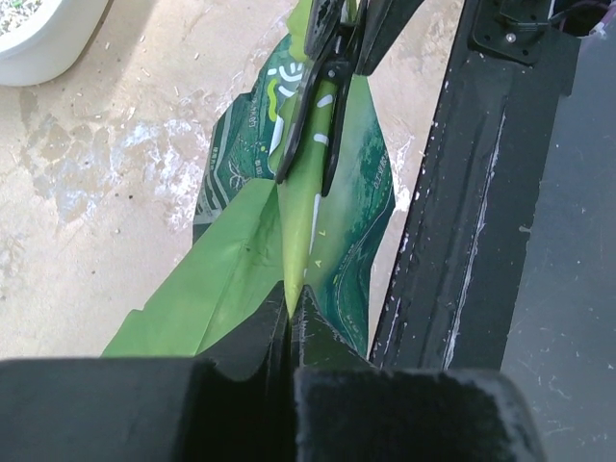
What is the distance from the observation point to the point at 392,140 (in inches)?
13.39

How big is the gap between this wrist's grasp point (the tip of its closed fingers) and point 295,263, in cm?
2.7

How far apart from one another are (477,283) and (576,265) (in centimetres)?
9.8

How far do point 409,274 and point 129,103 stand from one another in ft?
0.910

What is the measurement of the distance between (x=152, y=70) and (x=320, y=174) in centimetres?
26.0

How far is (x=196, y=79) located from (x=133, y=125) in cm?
6.7

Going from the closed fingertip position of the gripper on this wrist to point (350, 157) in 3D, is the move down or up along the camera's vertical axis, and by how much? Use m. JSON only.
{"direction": "up", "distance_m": 0.061}

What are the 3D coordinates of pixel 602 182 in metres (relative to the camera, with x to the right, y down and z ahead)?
(0.274, -0.049, 0.353)

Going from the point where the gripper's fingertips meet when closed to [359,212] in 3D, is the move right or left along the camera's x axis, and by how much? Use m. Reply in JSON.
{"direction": "right", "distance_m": 0.031}

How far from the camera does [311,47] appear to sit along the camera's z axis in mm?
125

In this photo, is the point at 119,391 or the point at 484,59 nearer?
the point at 119,391

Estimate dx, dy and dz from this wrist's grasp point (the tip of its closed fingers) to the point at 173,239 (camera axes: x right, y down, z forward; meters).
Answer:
(-0.105, -0.020, 0.154)

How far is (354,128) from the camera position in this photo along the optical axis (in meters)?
0.177

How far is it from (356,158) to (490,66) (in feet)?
0.862

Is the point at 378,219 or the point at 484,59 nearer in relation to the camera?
the point at 378,219

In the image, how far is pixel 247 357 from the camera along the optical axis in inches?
3.18

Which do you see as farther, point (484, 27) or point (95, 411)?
point (484, 27)

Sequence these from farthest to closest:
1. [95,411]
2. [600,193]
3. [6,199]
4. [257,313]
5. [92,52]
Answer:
[600,193] → [92,52] → [6,199] → [257,313] → [95,411]

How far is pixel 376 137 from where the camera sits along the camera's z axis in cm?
19.3

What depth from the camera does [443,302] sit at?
320 mm

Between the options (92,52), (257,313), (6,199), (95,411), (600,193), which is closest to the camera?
(95,411)

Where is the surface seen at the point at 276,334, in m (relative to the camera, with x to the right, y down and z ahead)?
(-0.009, 0.025, 0.095)

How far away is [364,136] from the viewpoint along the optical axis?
0.184 meters

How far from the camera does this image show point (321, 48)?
125mm

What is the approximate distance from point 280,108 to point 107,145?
0.670ft

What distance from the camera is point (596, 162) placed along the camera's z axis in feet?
1.166

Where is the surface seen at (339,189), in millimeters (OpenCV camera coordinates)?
(12, -21, 174)
